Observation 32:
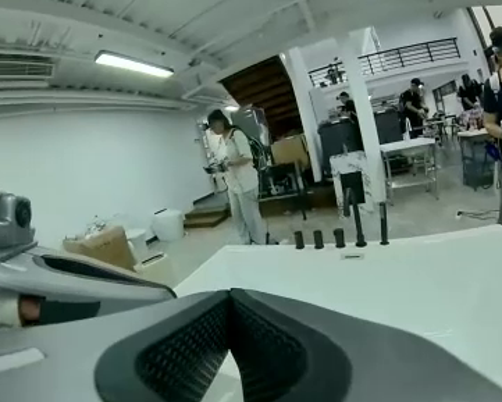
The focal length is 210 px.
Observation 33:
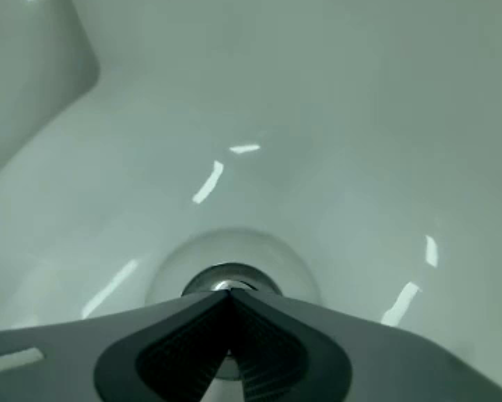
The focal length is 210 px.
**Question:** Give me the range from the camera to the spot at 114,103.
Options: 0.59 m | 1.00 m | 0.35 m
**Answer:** 0.35 m

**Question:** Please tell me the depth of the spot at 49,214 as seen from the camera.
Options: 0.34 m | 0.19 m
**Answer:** 0.34 m

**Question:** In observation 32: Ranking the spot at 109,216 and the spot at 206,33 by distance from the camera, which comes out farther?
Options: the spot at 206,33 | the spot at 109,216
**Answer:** the spot at 109,216

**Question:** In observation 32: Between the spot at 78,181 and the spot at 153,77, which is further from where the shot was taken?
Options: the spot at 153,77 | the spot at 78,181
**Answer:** the spot at 153,77

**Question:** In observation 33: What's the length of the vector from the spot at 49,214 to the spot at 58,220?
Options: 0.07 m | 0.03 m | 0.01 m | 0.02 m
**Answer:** 0.03 m

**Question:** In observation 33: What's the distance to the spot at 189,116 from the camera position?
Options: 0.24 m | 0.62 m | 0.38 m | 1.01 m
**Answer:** 0.38 m

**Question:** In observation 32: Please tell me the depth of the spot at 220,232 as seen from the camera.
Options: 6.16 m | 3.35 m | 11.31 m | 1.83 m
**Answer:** 3.35 m

